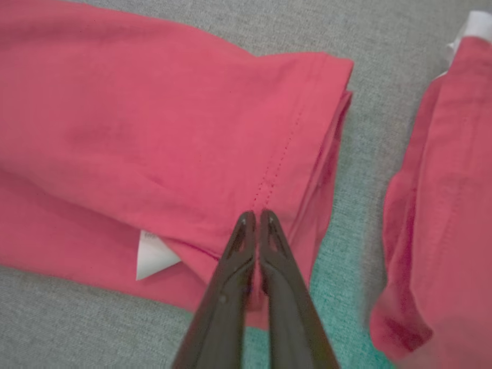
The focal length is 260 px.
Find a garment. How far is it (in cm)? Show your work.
Pixel: (110, 127)
Edge pixels: (85, 283), (138, 16)
Apparent span = sqrt((138 - 85)^2 + (283 - 16)^2) = 272 px
Real span ≈ 12.9 cm
Depth = focal length * real span / apparent span = 260 * 12.9 / 272 = 12.3 cm
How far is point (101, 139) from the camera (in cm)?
11.1
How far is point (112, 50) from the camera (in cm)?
12.5
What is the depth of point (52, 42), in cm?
12.4
